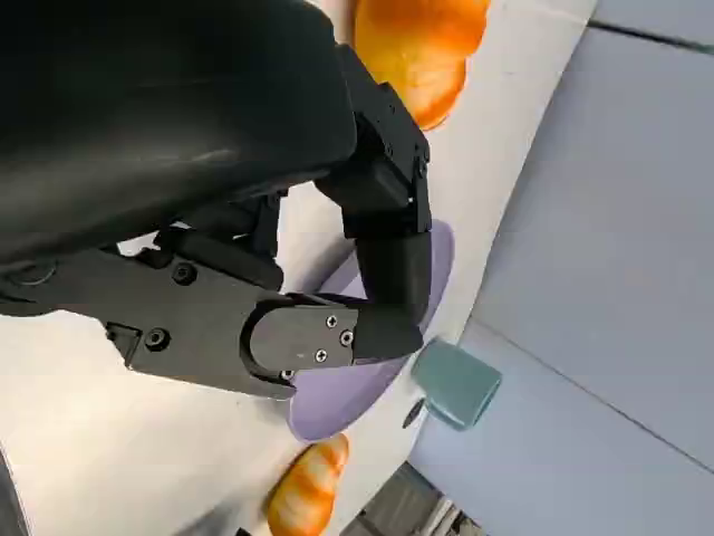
Between the spot at pixel 586,94 and the spot at pixel 519,63, the object deeper in the scene is the spot at pixel 586,94.
The distance from the camera to the spot at pixel 678,485 exceeds that to the spot at pixel 154,403 by 309 mm.
Looking through the camera, the spot at pixel 536,109 is about 460 mm away.
In this photo, of the spot at pixel 105,388 and the spot at pixel 293,452, the more distant one is the spot at pixel 293,452.
The spot at pixel 678,485 and the spot at pixel 154,403 are 609 mm apart.
